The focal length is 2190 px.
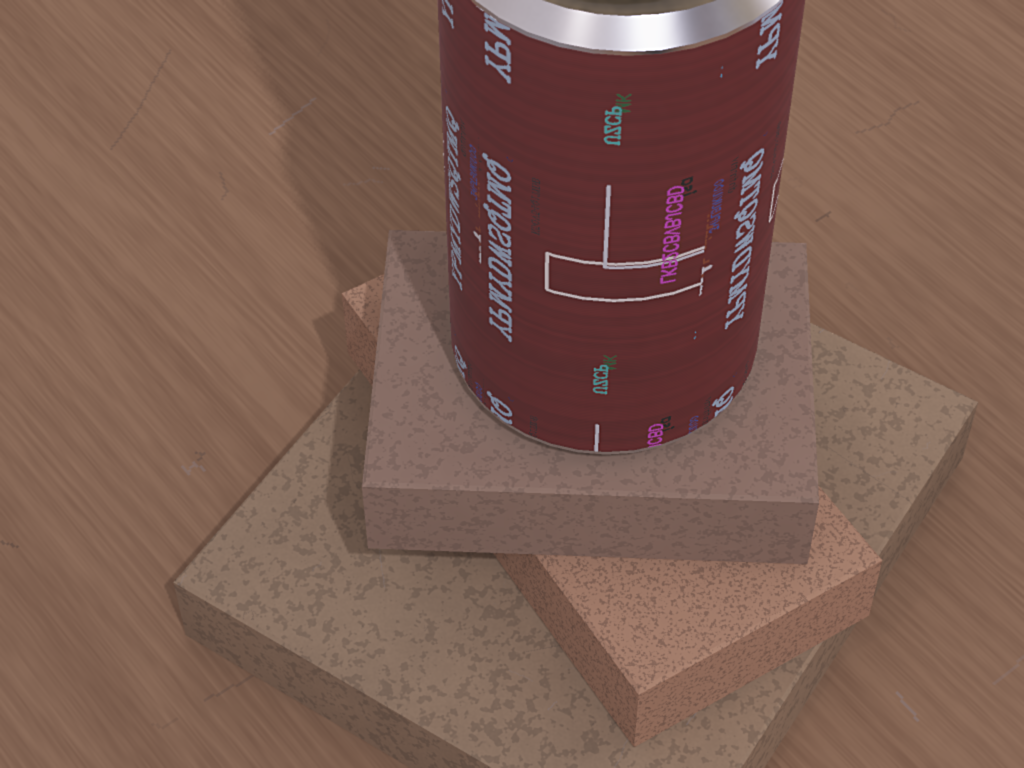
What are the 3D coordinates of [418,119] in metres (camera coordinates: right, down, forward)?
(-0.026, -0.075, 0.619)

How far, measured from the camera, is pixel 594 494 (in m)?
0.45

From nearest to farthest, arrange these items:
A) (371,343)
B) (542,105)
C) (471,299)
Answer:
(542,105) → (471,299) → (371,343)

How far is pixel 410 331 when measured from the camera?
477mm

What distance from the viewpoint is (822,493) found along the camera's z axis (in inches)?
18.91

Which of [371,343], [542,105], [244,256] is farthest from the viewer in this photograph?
[244,256]

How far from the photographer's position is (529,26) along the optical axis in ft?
1.19

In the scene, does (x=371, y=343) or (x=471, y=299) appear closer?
(x=471, y=299)

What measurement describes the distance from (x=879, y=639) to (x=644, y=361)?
124mm

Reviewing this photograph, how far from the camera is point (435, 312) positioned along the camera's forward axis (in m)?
0.48

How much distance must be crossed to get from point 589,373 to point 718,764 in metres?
0.10

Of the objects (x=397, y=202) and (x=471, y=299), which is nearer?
(x=471, y=299)

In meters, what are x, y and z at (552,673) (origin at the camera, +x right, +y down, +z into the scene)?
(0.009, 0.064, 0.481)

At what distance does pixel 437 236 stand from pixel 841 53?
19.1cm

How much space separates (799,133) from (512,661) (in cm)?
20.3

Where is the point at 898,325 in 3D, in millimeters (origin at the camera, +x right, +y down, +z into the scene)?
(101, -15, 572)

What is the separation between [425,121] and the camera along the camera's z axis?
61.8 centimetres

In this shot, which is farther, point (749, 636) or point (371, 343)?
point (371, 343)

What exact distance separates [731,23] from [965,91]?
0.912 feet

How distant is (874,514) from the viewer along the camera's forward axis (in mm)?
506

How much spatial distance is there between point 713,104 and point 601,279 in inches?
1.82

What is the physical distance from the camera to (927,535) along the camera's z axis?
1.746ft

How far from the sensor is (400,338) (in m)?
0.48
